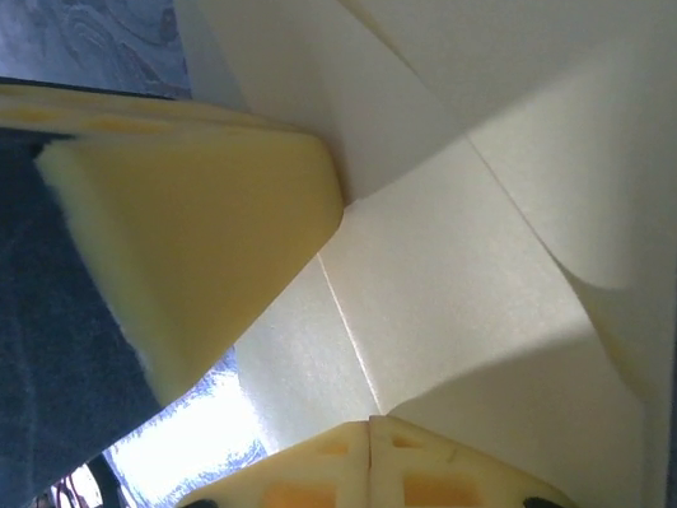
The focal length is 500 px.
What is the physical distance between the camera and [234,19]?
3.66 inches

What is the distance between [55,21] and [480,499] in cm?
18.7

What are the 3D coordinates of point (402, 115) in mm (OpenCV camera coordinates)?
(9, -19, 69)

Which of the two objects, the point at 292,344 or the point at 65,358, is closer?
the point at 65,358

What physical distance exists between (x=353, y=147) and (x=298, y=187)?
0.039ft

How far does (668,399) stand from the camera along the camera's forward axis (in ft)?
0.170

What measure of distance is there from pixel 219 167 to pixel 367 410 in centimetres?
5.5

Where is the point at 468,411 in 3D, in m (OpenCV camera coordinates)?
(0.020, 0.024, 0.075)

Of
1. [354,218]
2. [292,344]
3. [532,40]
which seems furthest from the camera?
[292,344]

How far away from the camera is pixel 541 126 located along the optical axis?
0.055 meters

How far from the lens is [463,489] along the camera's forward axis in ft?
0.228

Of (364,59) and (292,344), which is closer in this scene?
(364,59)

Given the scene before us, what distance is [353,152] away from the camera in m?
0.079

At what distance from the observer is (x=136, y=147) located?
0.058m

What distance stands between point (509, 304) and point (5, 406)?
0.214ft

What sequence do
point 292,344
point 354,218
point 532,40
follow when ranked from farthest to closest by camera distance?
point 292,344 → point 354,218 → point 532,40

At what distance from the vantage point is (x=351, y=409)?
99mm

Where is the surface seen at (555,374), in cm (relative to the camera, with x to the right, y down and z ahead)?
(2.8, 1.5, 6.2)

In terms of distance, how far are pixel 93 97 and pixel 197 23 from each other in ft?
0.094

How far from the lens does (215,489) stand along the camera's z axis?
0.224 feet

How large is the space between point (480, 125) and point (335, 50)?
0.028 meters

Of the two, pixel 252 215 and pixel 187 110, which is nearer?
pixel 252 215

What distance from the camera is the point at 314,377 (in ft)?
0.348
